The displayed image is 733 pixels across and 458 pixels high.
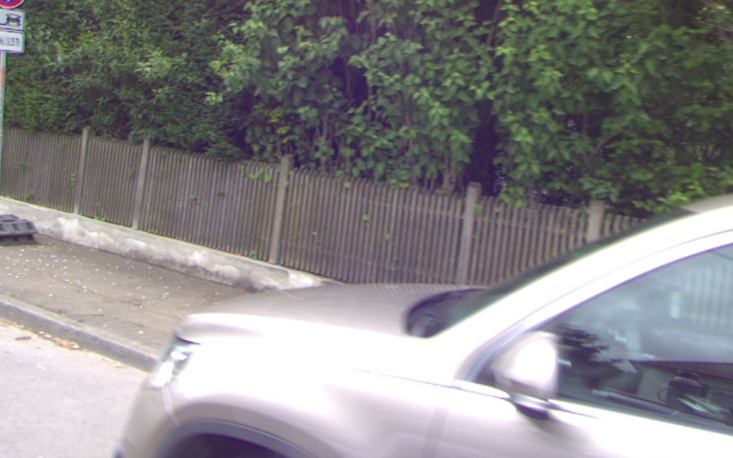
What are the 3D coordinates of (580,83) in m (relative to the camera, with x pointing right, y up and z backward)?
(1.61, 1.06, -5.38)

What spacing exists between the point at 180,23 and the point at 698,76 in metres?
4.87

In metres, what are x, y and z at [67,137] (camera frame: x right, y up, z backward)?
(-3.52, 1.04, -8.42)

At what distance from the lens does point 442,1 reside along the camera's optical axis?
5.23 m

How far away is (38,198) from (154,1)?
2.94m

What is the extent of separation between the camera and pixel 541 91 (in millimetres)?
5253

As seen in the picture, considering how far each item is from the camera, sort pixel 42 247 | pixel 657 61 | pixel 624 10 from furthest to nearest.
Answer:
pixel 42 247 > pixel 624 10 > pixel 657 61

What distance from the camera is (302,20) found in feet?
21.8

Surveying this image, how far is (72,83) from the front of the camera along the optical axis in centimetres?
795

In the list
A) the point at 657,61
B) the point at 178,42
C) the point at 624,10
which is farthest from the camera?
the point at 178,42

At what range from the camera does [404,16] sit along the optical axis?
563 cm

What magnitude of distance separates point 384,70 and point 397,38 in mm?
372

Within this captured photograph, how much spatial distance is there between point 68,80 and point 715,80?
262 inches

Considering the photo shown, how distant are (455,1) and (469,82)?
608 millimetres

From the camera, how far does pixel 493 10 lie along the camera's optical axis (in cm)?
655

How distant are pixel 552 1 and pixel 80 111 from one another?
18.9ft

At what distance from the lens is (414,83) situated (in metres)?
5.59

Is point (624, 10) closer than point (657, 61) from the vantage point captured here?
No

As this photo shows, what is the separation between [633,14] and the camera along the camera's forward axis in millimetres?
5049

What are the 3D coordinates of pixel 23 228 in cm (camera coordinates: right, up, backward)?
(-374, 1, -788)

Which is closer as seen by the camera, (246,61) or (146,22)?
(246,61)

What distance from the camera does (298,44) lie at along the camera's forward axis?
618 centimetres
